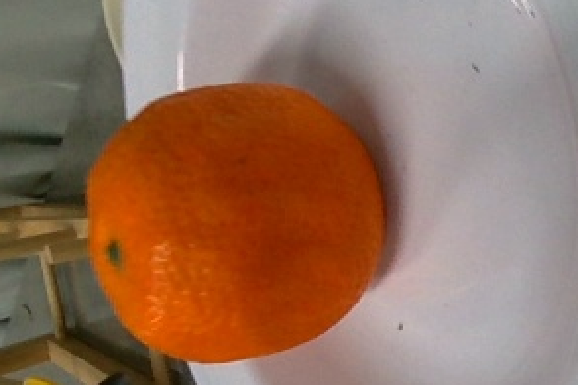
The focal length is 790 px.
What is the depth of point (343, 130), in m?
0.212
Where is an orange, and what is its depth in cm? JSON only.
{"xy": [234, 199], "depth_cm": 18.2}
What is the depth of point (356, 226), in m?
0.199
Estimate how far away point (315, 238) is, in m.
0.190
